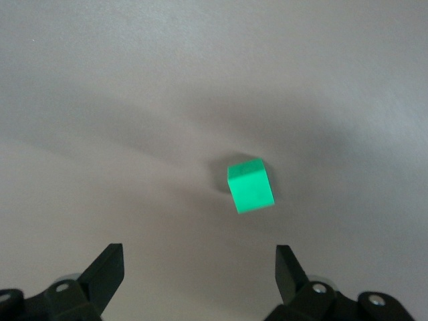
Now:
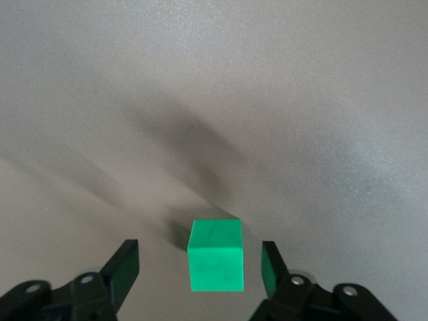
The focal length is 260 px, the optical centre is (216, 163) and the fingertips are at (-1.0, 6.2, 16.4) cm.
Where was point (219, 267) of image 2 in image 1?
[252, 188]
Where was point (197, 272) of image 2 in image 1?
[238, 196]
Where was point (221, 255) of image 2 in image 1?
[252, 180]
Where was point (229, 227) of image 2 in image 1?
[254, 163]
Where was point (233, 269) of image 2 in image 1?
[263, 189]
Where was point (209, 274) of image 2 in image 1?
[247, 195]
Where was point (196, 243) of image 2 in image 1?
[232, 175]
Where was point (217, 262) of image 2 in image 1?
[250, 185]
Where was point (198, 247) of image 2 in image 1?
[235, 177]
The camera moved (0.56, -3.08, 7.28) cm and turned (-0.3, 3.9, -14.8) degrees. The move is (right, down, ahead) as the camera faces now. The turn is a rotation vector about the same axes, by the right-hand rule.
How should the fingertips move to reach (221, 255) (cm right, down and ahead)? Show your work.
Same point in image 1: (252, 180)
Lens distortion: small
Corrected for the turn = (252, 180) rotated by (0.3, -3.9, 14.8) degrees = (229, 185)
Disparity in y = 185 − 255 = -70 px
Pixels from centre = 185 − 163 = 22 px
Depth = (focal length × move down − pixels from centre × move ahead) ÷ disparity = (260 × (-3.08) − 22 × 7.28) ÷ (-70) = (-800.8 − 160.16) ÷ (-70) = -960.96 ÷ (-70) = 13.7 cm
Right of the camera = (x − centre x) × depth ÷ focal length = (221 − 216) × 13.7 ÷ 260 = 0.3 cm
Down from the camera = (y − centre y) × depth ÷ focal length = (255 − 163) × 13.7 ÷ 260 = 4.8 cm
From the fingertips = (right, down, depth) − fingertips = (0.3, 4.8, 13.7) − (-1.0, 6.2, 16.4) = (1.3, -1.4, -2.7) cm
Between the fingers? maybe
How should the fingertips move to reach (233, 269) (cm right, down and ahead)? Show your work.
Same point in image 1: (263, 189)
Lens distortion: small
Corrected for the turn = (263, 189) rotated by (0.3, -3.9, 14.8) degrees = (237, 196)
Disparity in y = 196 − 269 = -73 px
Pixels from centre = 196 − 163 = 33 px
Depth = (focal length × move down − pixels from centre × move ahead) ÷ disparity = (260 × (-3.08) − 33 × 7.28) ÷ (-73) = (-800.8 − 240.24) ÷ (-73) = -1041.04 ÷ (-73) = 14.3 cm
Right of the camera = (x − centre x) × depth ÷ focal length = (233 − 216) × 14.3 ÷ 260 = 0.9 cm
Down from the camera = (y − centre y) × depth ÷ focal length = (269 − 163) × 14.3 ÷ 260 = 5.8 cm
From the fingertips = (right, down, depth) − fingertips = (0.9, 5.8, 14.3) − (-1.0, 6.2, 16.4) = (1.9, -0.4, -2.1) cm
Between the fingers? yes
